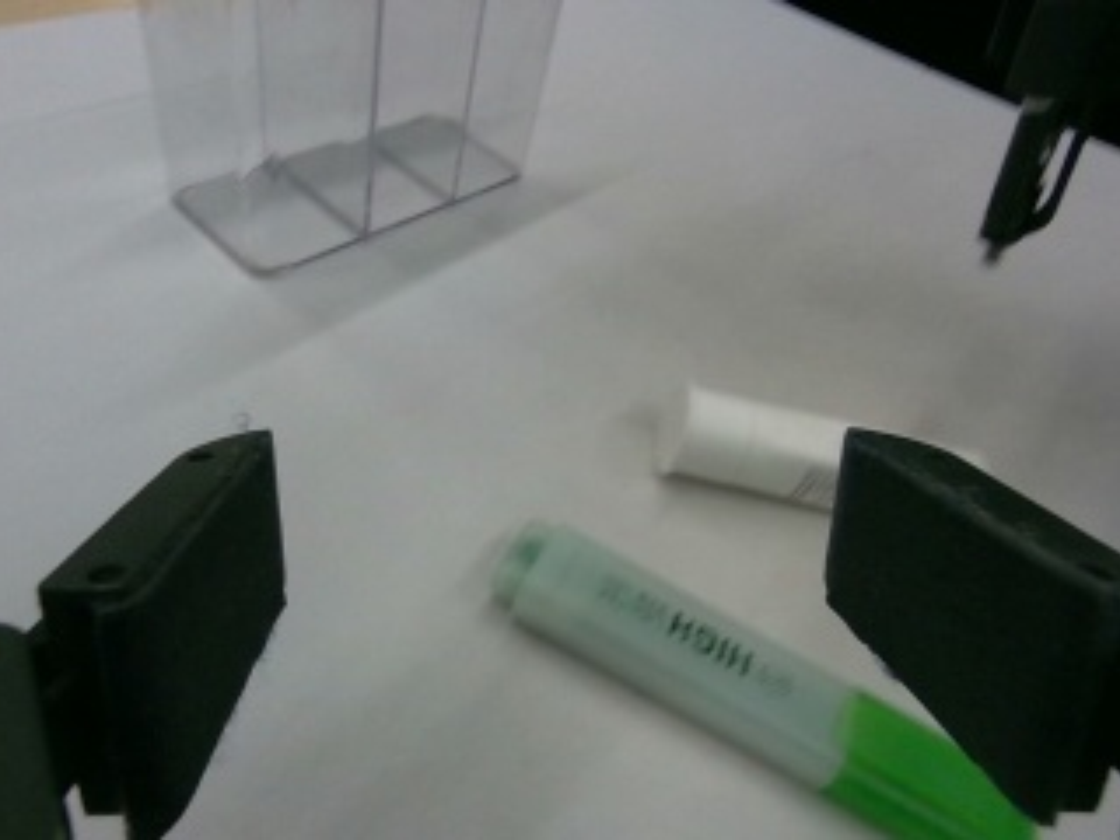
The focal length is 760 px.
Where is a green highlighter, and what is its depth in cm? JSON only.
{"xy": [575, 593], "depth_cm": 16.8}
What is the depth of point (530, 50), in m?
0.265
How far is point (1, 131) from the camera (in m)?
0.275
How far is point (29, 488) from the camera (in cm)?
17.9
